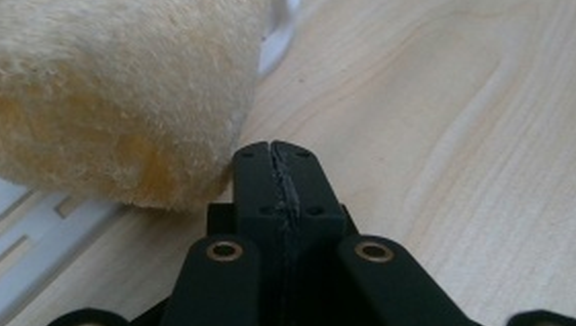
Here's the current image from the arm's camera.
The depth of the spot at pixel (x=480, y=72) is 6.3 inches.
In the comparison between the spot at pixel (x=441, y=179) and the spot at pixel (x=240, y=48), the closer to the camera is the spot at pixel (x=240, y=48).
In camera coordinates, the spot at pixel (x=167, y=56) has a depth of 3.2 inches.
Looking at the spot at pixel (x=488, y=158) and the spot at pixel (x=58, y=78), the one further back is the spot at pixel (x=488, y=158).
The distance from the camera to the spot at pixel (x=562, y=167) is 5.9 inches.
